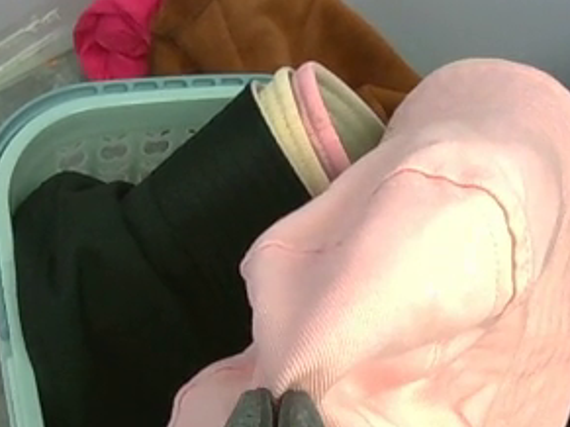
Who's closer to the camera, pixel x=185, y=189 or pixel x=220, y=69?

pixel x=185, y=189

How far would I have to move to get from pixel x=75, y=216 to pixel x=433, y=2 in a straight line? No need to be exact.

42 centimeters

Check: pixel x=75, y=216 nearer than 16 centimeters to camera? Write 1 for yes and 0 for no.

0

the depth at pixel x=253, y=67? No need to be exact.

55 centimeters

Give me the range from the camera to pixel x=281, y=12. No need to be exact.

57 centimeters

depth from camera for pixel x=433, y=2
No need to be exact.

64 centimeters

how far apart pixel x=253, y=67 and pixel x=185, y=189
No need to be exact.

26 centimeters

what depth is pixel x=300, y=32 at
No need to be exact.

57 centimeters

